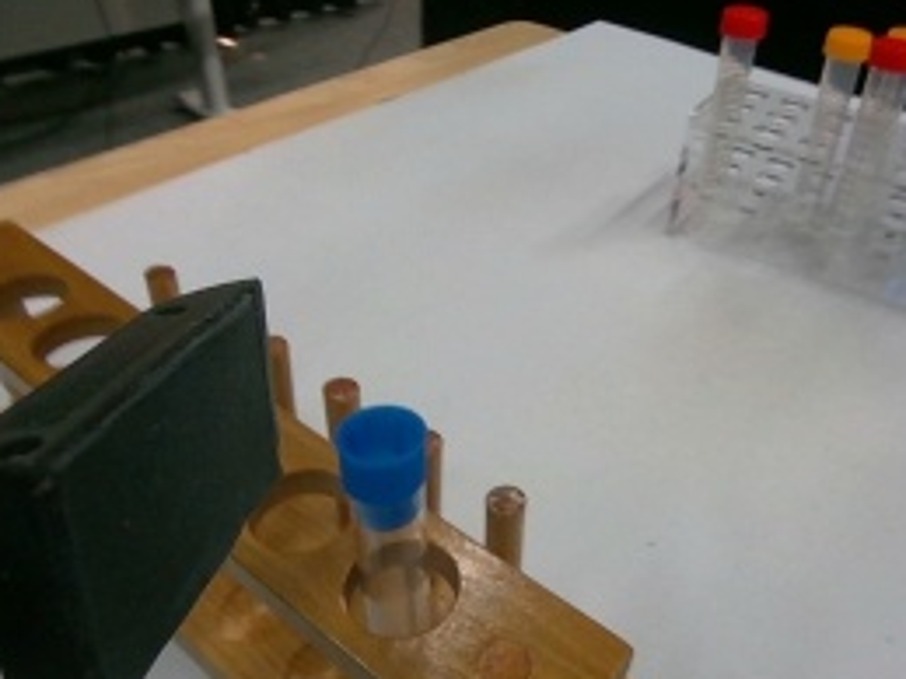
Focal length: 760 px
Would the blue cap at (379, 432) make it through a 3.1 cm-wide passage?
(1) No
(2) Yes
2
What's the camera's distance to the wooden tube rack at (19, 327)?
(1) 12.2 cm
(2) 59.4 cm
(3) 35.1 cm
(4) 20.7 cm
4
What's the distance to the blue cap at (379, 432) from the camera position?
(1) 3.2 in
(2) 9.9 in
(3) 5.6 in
3
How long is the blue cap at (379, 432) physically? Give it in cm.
2.2 cm
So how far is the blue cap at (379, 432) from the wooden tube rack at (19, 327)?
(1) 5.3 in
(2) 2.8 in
1
